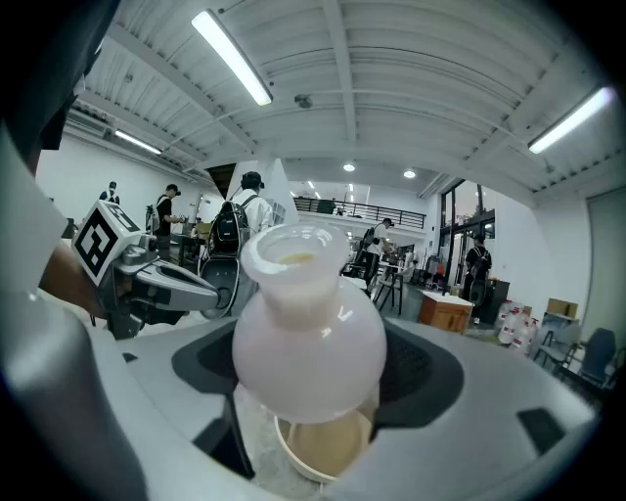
[INFO] the container at (x=307, y=337) z distance from camera: 6 centimetres
[INFO] depth at the surface at (x=221, y=164): 285 centimetres
[INFO] which farther the surface at (x=333, y=238) vs the surface at (x=254, y=141): the surface at (x=254, y=141)
